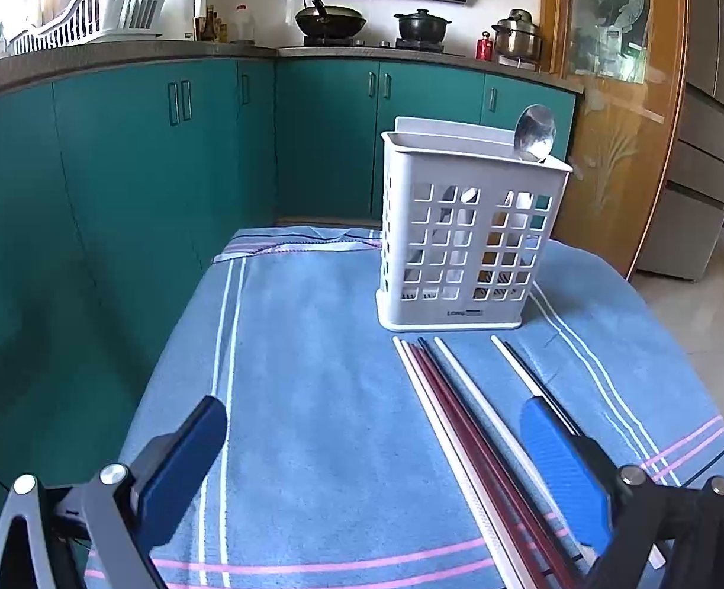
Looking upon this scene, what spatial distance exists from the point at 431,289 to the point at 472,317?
52mm

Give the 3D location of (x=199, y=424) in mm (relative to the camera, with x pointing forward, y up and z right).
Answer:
(91, -37, -46)

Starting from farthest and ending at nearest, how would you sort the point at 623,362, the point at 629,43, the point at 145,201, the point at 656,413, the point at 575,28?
1. the point at 575,28
2. the point at 629,43
3. the point at 145,201
4. the point at 623,362
5. the point at 656,413

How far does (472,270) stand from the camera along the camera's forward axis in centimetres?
28.2

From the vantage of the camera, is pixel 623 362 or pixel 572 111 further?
pixel 572 111

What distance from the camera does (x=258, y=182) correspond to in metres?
1.273

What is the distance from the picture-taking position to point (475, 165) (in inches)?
9.05

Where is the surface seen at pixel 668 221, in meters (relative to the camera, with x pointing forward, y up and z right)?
(1.236, 0.347, 1.439)

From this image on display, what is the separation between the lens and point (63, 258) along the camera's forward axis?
41.3cm

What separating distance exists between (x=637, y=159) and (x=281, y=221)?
1.439 m

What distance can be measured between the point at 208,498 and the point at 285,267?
0.834ft

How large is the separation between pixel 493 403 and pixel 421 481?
0.283 ft

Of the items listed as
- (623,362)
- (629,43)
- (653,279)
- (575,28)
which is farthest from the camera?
(653,279)

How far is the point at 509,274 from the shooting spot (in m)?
0.287

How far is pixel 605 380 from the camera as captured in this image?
0.264 metres

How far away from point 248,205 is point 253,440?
1.120 meters

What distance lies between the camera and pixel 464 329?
0.315 m

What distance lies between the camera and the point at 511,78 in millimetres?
1168

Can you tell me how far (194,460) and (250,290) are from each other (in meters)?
0.278

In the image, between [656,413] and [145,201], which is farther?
[145,201]

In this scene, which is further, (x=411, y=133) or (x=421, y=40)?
(x=421, y=40)

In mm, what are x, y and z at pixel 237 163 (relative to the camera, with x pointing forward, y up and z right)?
(1062, 417, -400)

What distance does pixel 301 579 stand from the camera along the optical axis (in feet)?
0.476
